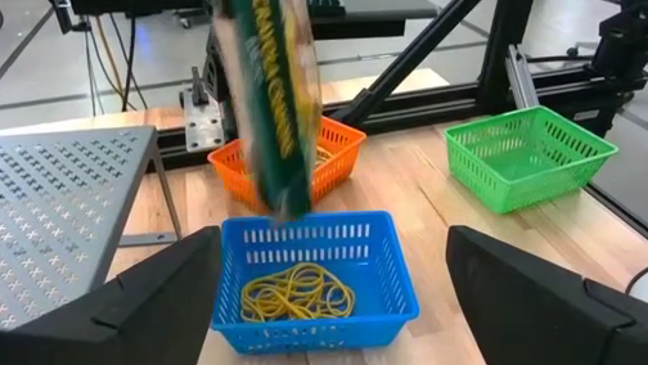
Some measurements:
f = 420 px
The point at (x=518, y=222): more than 300 millimetres from the lens or not?
=> yes
The blue tray near (x=309, y=279): more than 600 millimetres from the lens or not?
=> no
The point at (x=387, y=102): more than 410 millimetres from the lens or not?
=> yes
